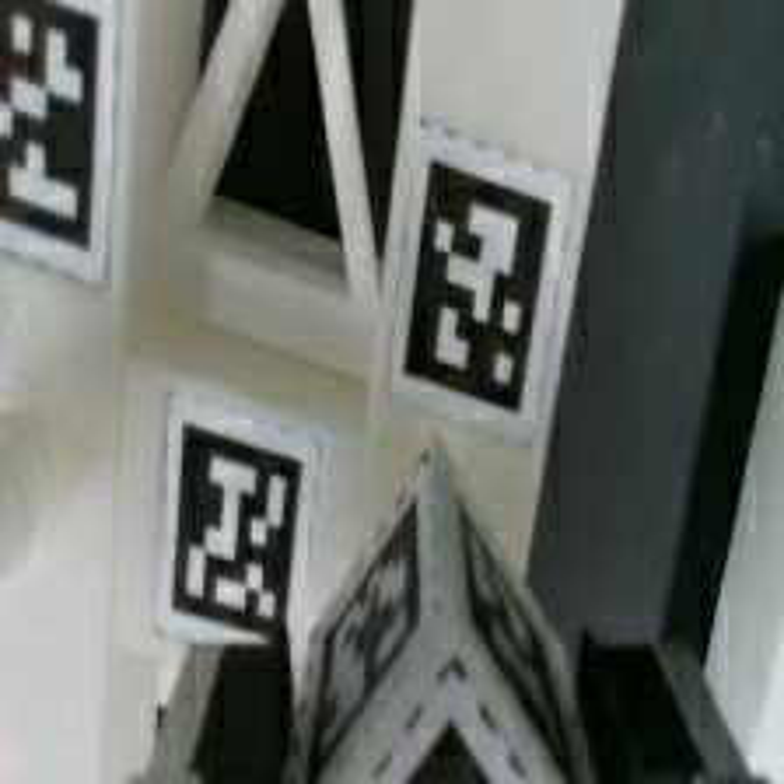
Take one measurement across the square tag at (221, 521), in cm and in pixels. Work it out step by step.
True span: about 2.4 cm
Edge pixels: (167, 518), (310, 526)
Span in pixels = sqrt((310 - 167)^2 + (526 - 518)^2) = 143 px
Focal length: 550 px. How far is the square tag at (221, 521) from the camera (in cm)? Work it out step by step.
Depth = focal length * true span / span in pixels = 550 * 2.4 / 143 = 9.2 cm
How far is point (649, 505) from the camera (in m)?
0.202
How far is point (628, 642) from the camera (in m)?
0.211
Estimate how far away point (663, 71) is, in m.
0.178
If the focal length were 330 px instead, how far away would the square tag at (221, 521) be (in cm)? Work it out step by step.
Depth = focal length * true span / span in pixels = 330 * 2.4 / 143 = 5.5 cm
